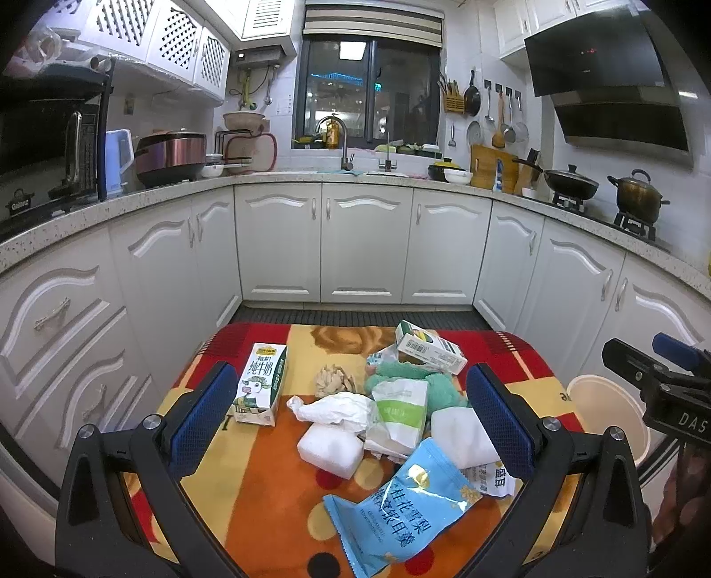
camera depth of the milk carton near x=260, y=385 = 28.9 cm
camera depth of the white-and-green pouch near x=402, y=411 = 22.7 cm
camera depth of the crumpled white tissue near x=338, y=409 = 25.7 cm
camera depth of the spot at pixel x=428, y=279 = 149.9 cm
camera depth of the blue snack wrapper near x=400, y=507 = 15.7 cm
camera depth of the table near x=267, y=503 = 18.9 cm
